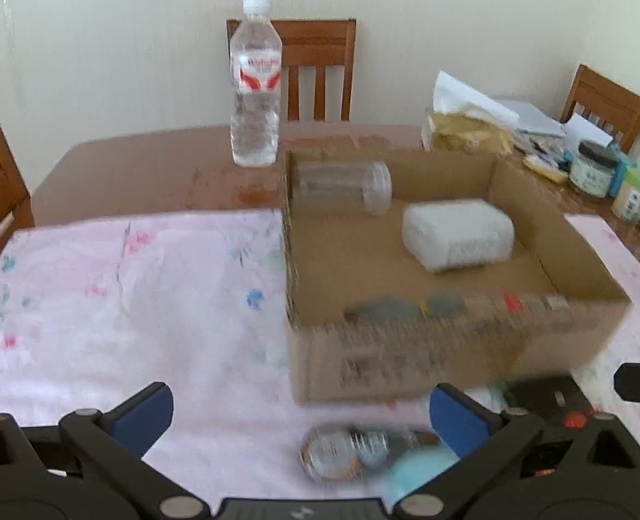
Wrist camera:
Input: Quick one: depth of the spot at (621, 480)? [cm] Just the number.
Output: 5.3
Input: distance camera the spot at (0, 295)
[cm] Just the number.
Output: 30.9
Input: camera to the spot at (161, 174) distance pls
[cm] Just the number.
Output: 50.9
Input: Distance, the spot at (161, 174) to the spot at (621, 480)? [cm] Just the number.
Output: 55.2
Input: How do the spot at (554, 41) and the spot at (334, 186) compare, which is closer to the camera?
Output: spot at (334, 186)
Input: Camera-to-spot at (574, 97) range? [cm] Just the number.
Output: 127.3
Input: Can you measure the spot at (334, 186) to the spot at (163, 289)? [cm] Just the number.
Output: 18.4
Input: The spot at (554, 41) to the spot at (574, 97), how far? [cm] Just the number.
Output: 23.1
